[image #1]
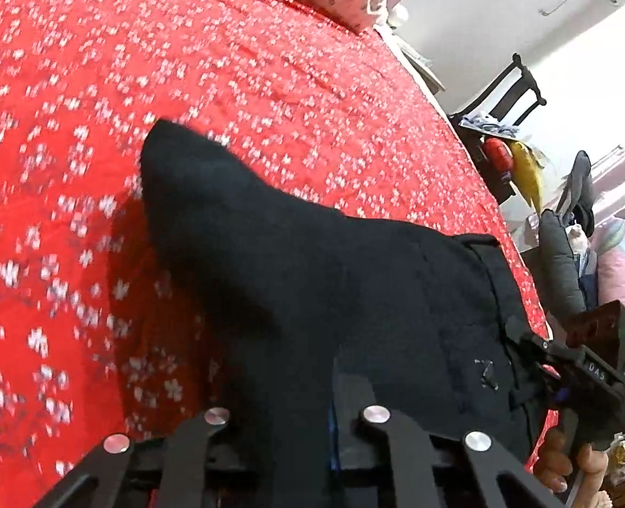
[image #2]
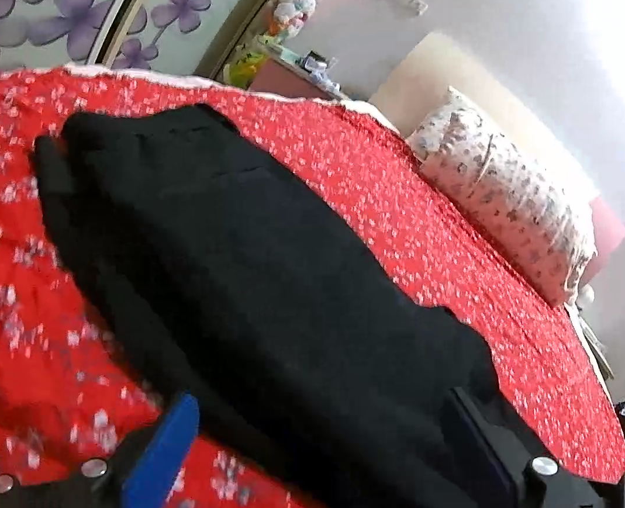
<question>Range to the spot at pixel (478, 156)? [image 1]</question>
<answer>It's roughly 57.1 in from the lens.</answer>
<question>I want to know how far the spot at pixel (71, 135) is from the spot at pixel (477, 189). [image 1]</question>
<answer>About 32.3 in apart.</answer>
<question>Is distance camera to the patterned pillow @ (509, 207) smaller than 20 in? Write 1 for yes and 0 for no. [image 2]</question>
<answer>0</answer>
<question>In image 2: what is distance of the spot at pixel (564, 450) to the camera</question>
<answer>Roughly 13.7 in from the viewpoint.</answer>
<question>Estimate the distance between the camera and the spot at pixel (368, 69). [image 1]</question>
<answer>The spot at pixel (368, 69) sits about 27.4 in away.</answer>
